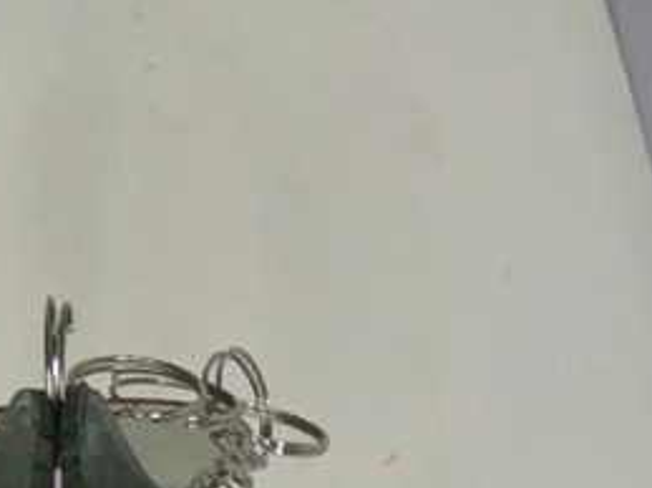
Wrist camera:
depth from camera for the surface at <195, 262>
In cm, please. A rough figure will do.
53 centimetres
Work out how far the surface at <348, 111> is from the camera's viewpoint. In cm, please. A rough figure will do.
66 centimetres
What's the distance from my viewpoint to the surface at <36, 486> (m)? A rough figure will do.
0.10 metres
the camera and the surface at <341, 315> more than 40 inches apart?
no
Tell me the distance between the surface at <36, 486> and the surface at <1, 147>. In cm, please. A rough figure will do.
41 centimetres
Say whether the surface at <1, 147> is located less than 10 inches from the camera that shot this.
no
